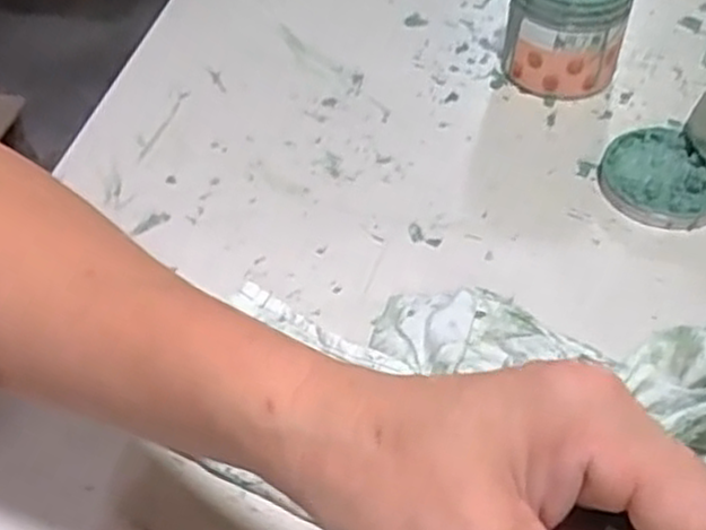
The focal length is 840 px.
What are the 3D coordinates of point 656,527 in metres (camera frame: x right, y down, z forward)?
(0.072, 0.062, 0.193)

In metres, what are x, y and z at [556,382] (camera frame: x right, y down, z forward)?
(0.049, 0.028, 0.199)

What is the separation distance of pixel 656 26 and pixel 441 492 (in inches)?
23.46

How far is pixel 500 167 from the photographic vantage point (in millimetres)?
570

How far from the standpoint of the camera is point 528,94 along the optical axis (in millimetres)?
632

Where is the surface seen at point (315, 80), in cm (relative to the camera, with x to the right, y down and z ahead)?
(-2.7, -13.2, 64.8)

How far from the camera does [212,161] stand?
58.4cm

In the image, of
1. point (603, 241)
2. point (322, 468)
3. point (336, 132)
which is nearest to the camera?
point (322, 468)

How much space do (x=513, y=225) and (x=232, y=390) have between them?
0.334 m

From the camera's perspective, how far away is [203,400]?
0.790 ft

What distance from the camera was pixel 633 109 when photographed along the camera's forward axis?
24.50 inches

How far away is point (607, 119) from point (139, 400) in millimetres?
460

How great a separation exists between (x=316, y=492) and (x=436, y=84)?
18.75 inches

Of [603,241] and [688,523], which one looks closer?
[688,523]

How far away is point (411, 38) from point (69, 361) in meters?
0.492

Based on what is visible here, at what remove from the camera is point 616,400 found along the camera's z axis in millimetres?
196

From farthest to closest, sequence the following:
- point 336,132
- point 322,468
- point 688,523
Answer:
point 336,132 > point 322,468 > point 688,523

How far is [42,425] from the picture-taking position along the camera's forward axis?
41.9 cm

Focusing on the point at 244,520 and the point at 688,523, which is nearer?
the point at 688,523

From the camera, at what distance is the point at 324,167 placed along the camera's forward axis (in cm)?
57.7

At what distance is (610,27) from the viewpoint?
0.592 m

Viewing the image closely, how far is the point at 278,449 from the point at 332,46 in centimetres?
50.1
